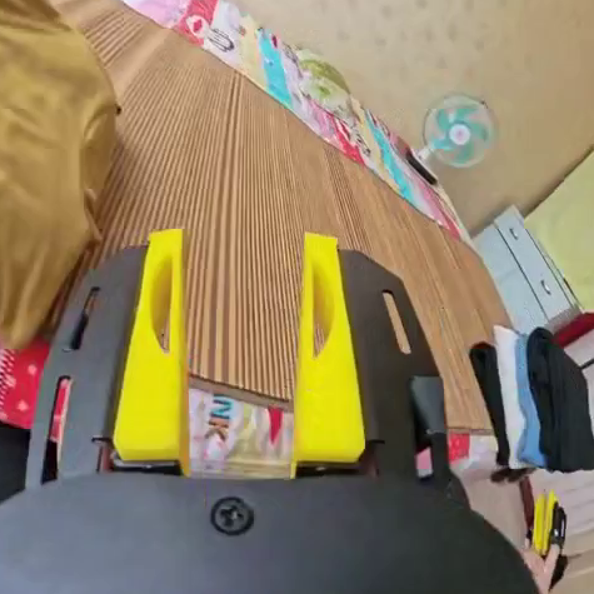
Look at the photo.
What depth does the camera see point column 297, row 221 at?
29.6 inches
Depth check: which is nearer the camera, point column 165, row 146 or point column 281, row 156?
point column 165, row 146
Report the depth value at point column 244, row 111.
34.7 inches
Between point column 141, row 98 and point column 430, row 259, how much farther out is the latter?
27.1 inches
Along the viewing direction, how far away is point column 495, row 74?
76.7 inches
